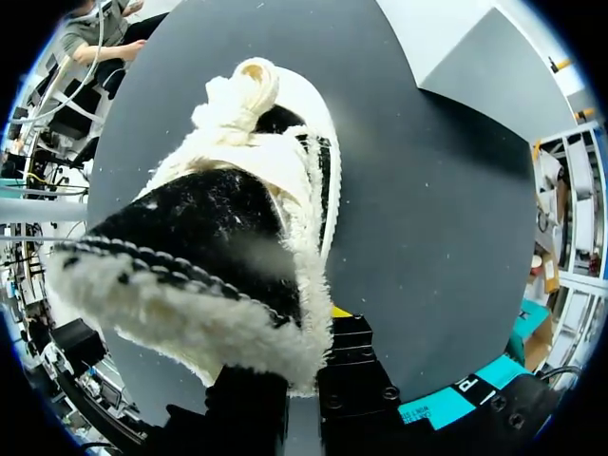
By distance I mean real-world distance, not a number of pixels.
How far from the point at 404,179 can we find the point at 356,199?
48mm

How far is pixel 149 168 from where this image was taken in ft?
0.47

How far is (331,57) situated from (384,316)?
0.25 meters

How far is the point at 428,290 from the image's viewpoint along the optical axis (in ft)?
0.51

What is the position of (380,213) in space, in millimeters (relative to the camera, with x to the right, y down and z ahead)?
(59, -10, 152)

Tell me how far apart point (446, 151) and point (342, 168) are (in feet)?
0.37

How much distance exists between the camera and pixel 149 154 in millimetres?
142

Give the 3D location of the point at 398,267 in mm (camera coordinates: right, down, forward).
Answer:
(78, 35, 154)

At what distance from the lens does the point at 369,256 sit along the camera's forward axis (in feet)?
0.50

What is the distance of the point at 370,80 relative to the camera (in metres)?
0.15

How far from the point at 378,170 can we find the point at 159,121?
0.22m

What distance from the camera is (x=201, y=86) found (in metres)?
0.14

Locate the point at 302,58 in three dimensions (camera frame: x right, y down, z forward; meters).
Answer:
(-0.003, -0.162, 0.145)

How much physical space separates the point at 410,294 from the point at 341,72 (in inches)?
8.43

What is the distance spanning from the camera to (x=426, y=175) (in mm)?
153

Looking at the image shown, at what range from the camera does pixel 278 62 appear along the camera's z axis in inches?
5.68

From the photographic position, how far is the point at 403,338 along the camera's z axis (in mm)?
156

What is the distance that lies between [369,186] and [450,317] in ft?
0.55
